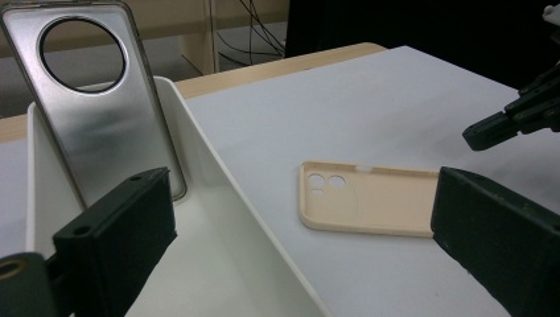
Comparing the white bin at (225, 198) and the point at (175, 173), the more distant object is the point at (175, 173).
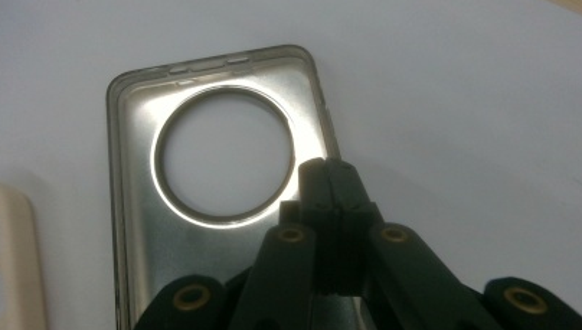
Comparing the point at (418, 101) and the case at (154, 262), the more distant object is the point at (418, 101).
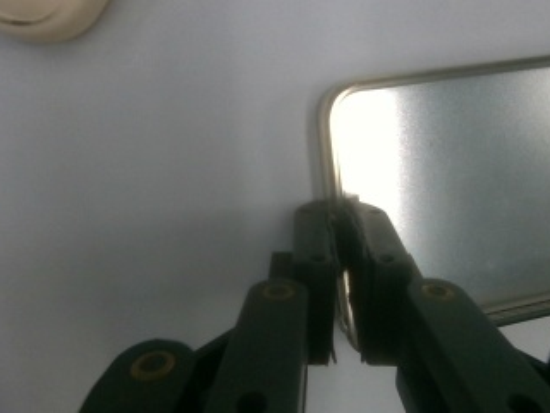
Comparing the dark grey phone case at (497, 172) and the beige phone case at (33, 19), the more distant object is the dark grey phone case.
